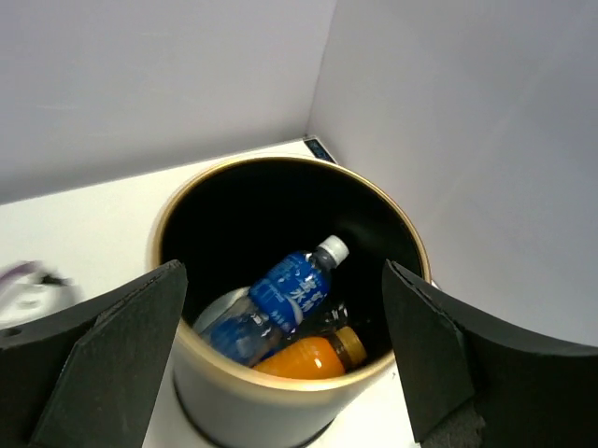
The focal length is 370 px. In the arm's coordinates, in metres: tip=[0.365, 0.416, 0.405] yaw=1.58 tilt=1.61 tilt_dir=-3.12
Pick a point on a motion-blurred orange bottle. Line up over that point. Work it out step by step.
Motion-blurred orange bottle: at (327, 357)
Where the gripper would land: (243, 415)
Offset right in the image ≈ 0.086 m
Offset up in the image ≈ 0.072 m
Image right, in the arm's axes = (cos(yaw), sin(yaw)) = (cos(1.58), sin(1.58)) = (-0.009, 1.000)
Image up, in the arm's axes = (-sin(yaw), cos(yaw)) = (-1.000, -0.009)
Move = offset right * image right + offset up * image up = 0.086 * (-0.009, 1.000) + 0.072 * (-1.000, -0.009) = (-0.073, 0.085) m
Target = tip + move = (0.365, 0.416) + (-0.073, 0.085) = (0.292, 0.501) m
Distance to move = sqrt((-0.073)^2 + 0.085^2) = 0.112 m
Lined up to begin with (within 0.02 m)? 0.112 >= 0.02, so no
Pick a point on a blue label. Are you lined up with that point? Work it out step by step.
Blue label: at (293, 288)
Where the gripper would land: (243, 415)
Offset right in the image ≈ 0.037 m
Offset up in the image ≈ 0.112 m
Image right, in the arm's axes = (cos(yaw), sin(yaw)) = (cos(1.58), sin(1.58)) = (-0.009, 1.000)
Image up, in the arm's axes = (-sin(yaw), cos(yaw)) = (-1.000, -0.009)
Move = offset right * image right + offset up * image up = 0.037 * (-0.009, 1.000) + 0.112 * (-1.000, -0.009) = (-0.112, 0.036) m
Target = tip + move = (0.365, 0.416) + (-0.112, 0.036) = (0.253, 0.452) m
Distance to move = sqrt((-0.112)^2 + 0.036^2) = 0.118 m
Lined up (within 0.02 m)? 0.118 >= 0.02, so no
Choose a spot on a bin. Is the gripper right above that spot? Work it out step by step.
Bin: at (254, 209)
Where the gripper would land: (243, 415)
Offset right in the image ≈ -0.012 m (as if seen from straight overhead; perspective puts the point's pixel right of the landing spot)
Offset up in the image ≈ 0.187 m
Image right, in the arm's axes = (cos(yaw), sin(yaw)) = (cos(1.58), sin(1.58)) = (-0.009, 1.000)
Image up, in the arm's axes = (-sin(yaw), cos(yaw)) = (-1.000, -0.009)
Move = offset right * image right + offset up * image up = -0.012 * (-0.009, 1.000) + 0.187 * (-1.000, -0.009) = (-0.187, -0.014) m
Target = tip + move = (0.365, 0.416) + (-0.187, -0.014) = (0.178, 0.402) m
Distance to move = sqrt((-0.187)^2 + (-0.014)^2) = 0.188 m
Lined up (within 0.02 m)? 0.188 >= 0.02, so no
